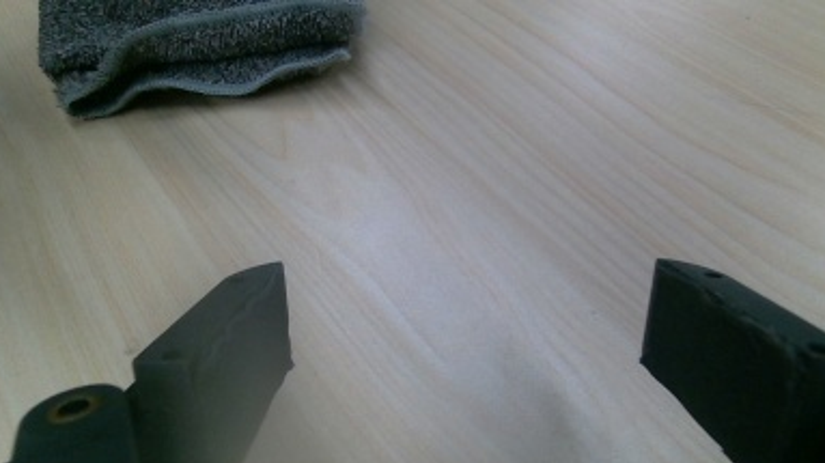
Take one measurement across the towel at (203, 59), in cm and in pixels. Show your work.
True size ~ 14.0 cm
Opposite edges: (39, 59), (347, 59)
Size in pixels = 347 - 39 = 308 px
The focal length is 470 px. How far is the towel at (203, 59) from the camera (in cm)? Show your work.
Distance from the camera = focal length * true size / size in pixels = 470 * 14.0 / 308 = 21.4 cm
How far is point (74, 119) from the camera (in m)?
0.222
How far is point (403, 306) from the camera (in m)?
0.166
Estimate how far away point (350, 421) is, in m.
0.149
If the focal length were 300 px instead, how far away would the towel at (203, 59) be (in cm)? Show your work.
Distance from the camera = focal length * true size / size in pixels = 300 * 14.0 / 308 = 13.6 cm
